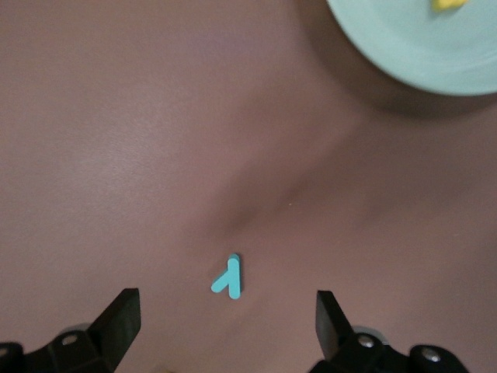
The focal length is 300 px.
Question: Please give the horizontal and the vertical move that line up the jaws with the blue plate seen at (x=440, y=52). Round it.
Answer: The move is 13 centimetres to the right and 14 centimetres up.

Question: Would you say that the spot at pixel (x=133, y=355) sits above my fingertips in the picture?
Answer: No.

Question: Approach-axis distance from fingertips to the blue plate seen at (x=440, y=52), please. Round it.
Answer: It's 5 centimetres.

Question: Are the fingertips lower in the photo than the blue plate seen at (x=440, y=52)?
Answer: Yes.

